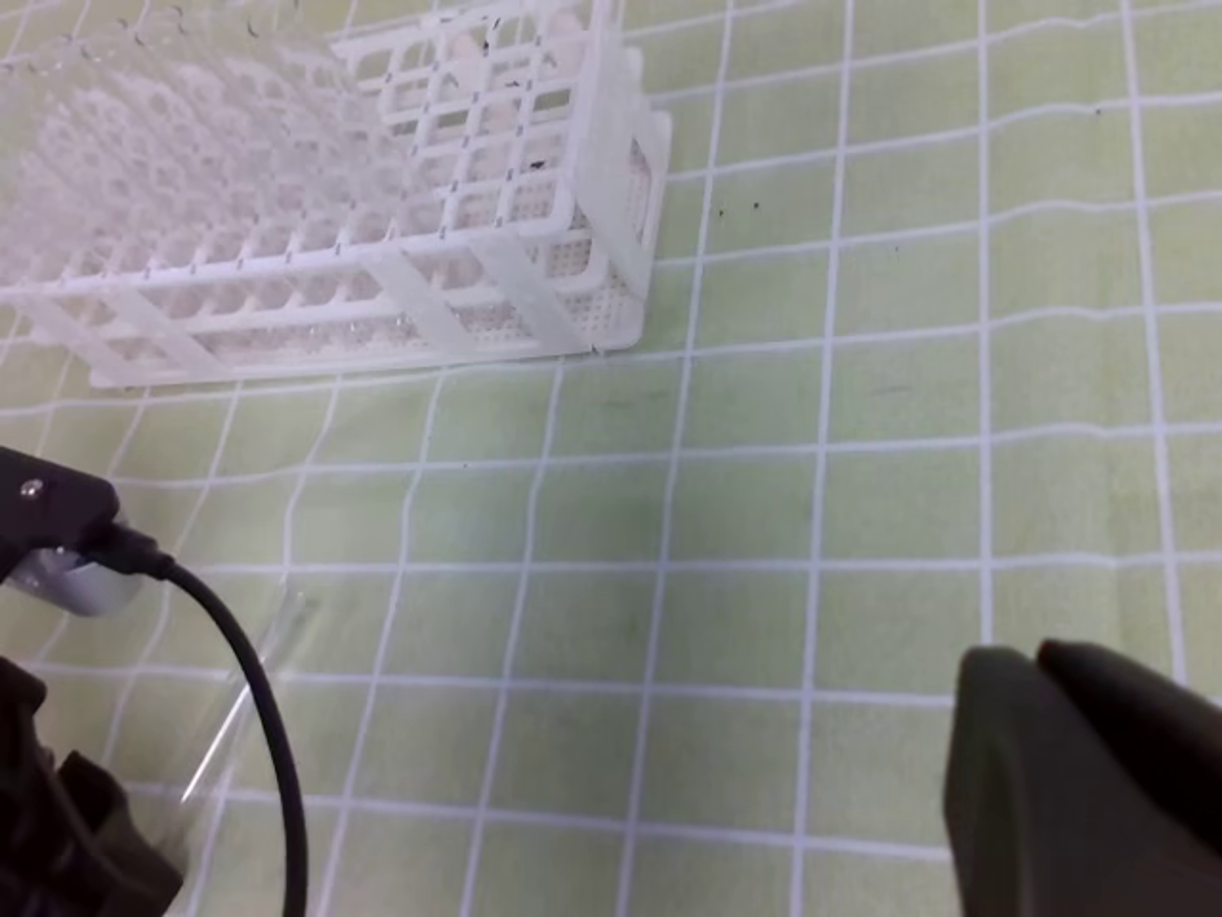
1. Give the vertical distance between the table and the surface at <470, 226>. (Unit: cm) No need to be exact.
About 6 centimeters.
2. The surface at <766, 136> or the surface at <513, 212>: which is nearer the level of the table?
The surface at <766, 136>.
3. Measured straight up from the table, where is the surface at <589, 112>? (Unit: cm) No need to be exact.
About 7 centimeters.
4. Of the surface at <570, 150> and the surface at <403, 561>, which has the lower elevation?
The surface at <403, 561>.
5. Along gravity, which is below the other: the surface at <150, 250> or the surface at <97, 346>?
The surface at <97, 346>.
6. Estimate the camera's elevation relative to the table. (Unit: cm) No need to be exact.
About 32 centimeters.
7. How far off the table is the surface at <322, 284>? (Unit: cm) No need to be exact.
About 4 centimeters.
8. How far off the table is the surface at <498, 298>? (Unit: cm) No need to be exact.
About 4 centimeters.
